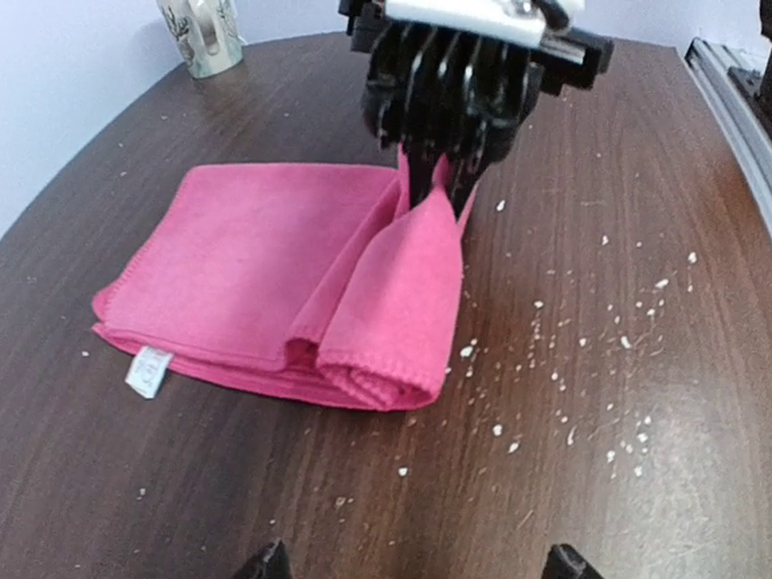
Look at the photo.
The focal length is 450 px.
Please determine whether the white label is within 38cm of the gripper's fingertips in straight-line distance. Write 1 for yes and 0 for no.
1
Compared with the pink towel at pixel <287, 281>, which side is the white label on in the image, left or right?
left
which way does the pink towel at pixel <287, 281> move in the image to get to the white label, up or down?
down
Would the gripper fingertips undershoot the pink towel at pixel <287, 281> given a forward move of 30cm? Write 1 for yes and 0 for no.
0
